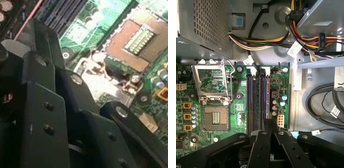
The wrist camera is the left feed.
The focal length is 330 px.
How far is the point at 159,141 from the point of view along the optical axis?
0.12 metres

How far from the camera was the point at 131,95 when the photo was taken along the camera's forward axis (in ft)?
0.84

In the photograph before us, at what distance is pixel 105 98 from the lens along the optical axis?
256mm

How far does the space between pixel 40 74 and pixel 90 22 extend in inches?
4.59

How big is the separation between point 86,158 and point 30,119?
2.0 centimetres

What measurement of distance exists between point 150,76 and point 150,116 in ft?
0.12

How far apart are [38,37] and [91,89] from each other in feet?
0.37

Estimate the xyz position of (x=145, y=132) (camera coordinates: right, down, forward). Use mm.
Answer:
(20, 16, 118)

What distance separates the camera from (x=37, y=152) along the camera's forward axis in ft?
0.24

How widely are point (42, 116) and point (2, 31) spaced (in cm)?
13.5

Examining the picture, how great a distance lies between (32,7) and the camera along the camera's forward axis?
0.584ft

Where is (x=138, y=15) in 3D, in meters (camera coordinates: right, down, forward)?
(0.036, -0.046, 0.227)

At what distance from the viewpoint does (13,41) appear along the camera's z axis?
0.13m

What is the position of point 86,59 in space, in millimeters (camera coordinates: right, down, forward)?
(1, -18, 237)

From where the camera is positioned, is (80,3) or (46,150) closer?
(46,150)

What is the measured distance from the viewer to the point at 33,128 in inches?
3.14

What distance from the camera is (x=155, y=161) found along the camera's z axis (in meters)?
0.11

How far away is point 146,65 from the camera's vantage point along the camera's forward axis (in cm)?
24.9

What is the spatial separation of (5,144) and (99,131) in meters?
0.03
